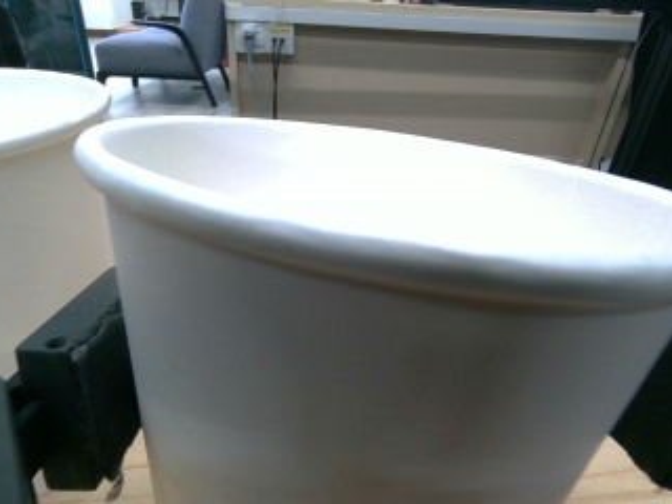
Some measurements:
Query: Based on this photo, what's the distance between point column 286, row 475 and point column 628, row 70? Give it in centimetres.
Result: 170.1 cm
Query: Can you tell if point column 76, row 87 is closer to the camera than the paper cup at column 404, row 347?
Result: no
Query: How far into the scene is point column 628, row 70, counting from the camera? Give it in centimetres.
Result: 139.2 cm
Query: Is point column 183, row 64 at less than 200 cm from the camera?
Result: no
